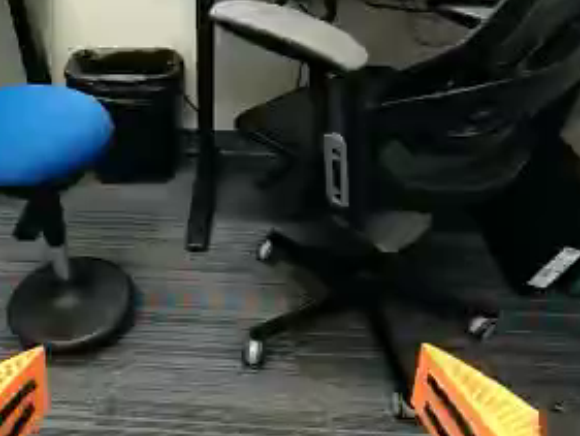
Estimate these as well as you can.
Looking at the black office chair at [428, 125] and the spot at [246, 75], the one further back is the spot at [246, 75].
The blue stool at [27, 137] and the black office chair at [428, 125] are 0.67 metres apart.
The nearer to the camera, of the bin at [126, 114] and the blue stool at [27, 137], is the blue stool.
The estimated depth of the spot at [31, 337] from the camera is 1.09 metres.
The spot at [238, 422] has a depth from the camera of 1.06 metres.
